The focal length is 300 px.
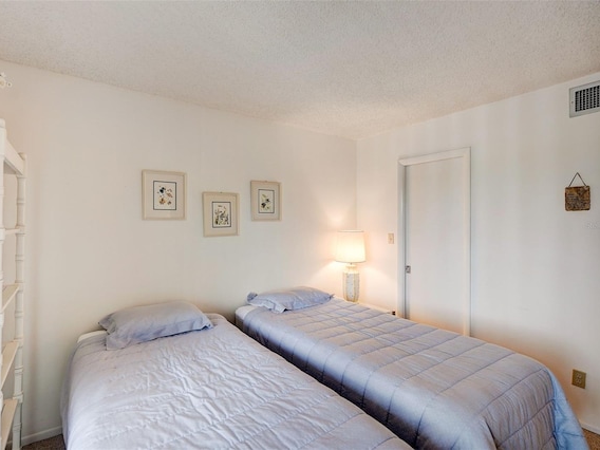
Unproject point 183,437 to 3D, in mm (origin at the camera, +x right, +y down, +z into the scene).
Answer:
(-429, 777, 1074)

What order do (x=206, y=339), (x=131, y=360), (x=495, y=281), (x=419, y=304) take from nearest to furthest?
(x=131, y=360) → (x=206, y=339) → (x=495, y=281) → (x=419, y=304)

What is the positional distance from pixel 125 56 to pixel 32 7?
472mm

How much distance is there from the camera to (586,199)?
2.18m

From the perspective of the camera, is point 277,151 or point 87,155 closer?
point 87,155

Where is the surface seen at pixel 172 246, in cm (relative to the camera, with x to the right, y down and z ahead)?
(-104, 18, 240)

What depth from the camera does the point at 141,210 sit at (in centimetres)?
225

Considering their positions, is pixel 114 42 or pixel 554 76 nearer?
pixel 114 42

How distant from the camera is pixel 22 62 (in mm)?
1809

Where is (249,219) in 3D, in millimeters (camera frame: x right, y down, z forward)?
(-490, -55, 2863)

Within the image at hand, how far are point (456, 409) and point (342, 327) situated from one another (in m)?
0.97

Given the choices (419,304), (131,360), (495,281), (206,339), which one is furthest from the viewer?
(419,304)

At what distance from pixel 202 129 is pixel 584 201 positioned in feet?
9.60

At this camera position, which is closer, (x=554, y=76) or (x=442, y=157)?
(x=554, y=76)

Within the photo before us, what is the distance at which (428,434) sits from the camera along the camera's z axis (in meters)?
1.32

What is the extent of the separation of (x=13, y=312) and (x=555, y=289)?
12.3 ft

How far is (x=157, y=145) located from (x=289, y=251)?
1.61 meters

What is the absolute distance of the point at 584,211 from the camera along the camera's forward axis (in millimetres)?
2204

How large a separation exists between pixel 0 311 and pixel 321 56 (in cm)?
206

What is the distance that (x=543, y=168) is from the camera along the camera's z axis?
2375 mm

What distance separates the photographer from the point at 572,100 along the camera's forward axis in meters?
2.24

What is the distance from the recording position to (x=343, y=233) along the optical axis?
134 inches

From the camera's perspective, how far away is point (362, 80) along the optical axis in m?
2.19
